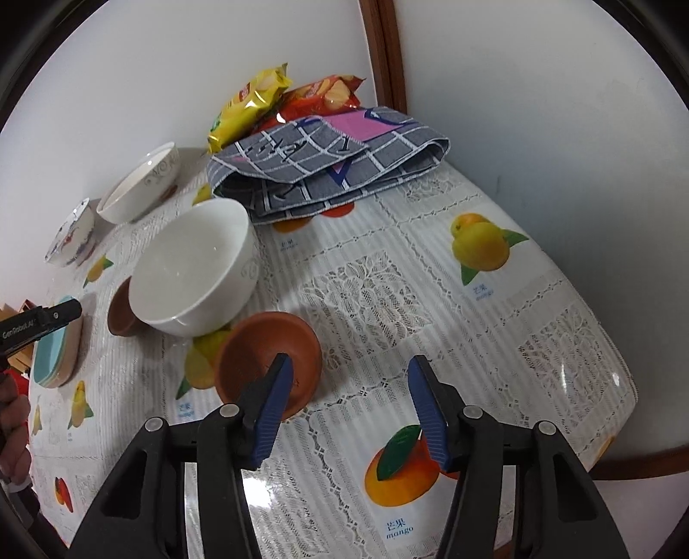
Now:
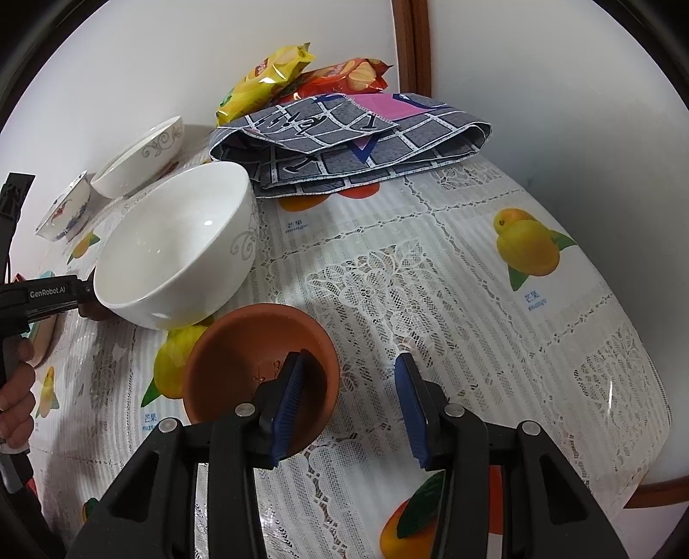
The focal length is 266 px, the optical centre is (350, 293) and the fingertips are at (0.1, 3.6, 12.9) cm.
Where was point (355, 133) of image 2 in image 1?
[332, 157]
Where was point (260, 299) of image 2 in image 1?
[265, 306]
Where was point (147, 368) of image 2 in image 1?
[179, 368]
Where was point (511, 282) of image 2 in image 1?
[462, 278]
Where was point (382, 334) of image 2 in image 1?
[357, 325]
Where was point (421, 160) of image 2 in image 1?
[389, 178]
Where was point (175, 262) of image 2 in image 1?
[195, 285]
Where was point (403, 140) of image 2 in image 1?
[373, 161]
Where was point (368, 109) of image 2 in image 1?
[343, 131]
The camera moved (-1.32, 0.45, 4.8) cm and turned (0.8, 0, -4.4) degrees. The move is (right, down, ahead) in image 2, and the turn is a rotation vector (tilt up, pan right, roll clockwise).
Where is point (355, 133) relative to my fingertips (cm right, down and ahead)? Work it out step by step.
Match in image 1: (332, 157)
Lens distortion: too large to triangulate
Estimated depth ≈ 21.1 cm
Right of the camera ≈ 0.5 cm
Down from the camera ≈ -14.6 cm
Offset = (right, down, depth) − fingertips = (0.5, -14.6, 21.1) − (0.1, 3.6, 12.9) = (0.4, -18.2, 8.2) cm
Between the fingers? no
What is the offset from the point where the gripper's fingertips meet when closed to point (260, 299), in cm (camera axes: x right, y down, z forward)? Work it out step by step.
Match in image 1: (265, 306)
Lens distortion: small
Corrected for the turn = (265, 306) rotated by (-0.8, 0, 4.4) degrees = (264, 303)
Shift in x = 264 − 260 = 4 px, too small to triangulate
Estimated depth ≈ 15.7 cm
Right of the camera ≈ -5.5 cm
Down from the camera ≈ 0.4 cm
Offset = (right, down, depth) − fingertips = (-5.5, 0.4, 15.7) − (0.1, 3.6, 12.9) = (-5.6, -3.2, 2.8) cm
Between the fingers? no
